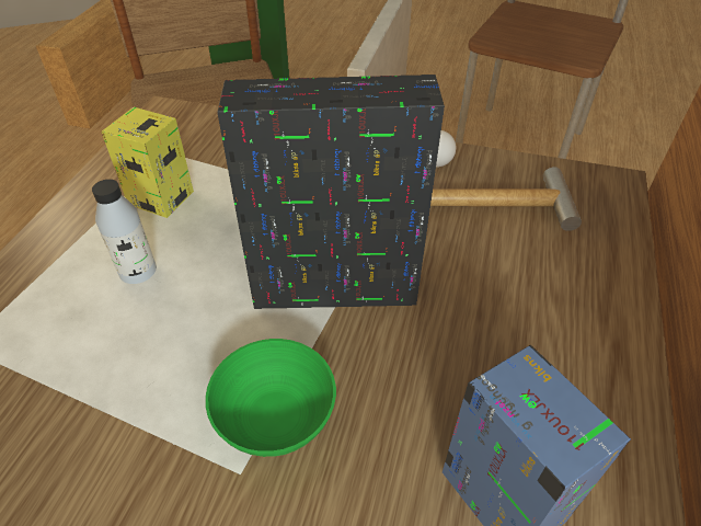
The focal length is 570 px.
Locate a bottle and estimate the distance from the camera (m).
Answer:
(123, 233), 0.667 m

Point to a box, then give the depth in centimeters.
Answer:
(332, 185), 56.4 centimeters

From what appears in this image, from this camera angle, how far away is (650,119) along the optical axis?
2444 mm

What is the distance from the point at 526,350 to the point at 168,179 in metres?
0.55

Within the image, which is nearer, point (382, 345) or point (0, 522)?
point (0, 522)

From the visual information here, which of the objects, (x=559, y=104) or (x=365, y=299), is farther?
(x=559, y=104)

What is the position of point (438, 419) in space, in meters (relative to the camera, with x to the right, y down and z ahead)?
(0.092, 0.164, 0.601)

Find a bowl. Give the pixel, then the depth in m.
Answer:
[271,397], 0.612 m

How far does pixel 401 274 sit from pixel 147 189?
38.4cm

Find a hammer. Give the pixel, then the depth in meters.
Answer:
(518, 198), 0.817 meters

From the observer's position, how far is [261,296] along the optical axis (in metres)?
0.68

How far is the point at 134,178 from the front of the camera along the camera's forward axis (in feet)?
2.56

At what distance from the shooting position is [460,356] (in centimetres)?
65.6

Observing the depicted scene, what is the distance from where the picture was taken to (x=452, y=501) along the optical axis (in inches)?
21.37

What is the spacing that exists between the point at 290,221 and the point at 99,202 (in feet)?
0.76

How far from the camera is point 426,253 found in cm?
77.0

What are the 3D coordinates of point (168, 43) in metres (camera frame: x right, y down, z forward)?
(-0.565, -0.680, 1.735)

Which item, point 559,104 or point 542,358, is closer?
point 542,358

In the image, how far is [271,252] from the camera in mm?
629

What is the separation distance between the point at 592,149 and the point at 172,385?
211.7 centimetres

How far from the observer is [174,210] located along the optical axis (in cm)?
82.7
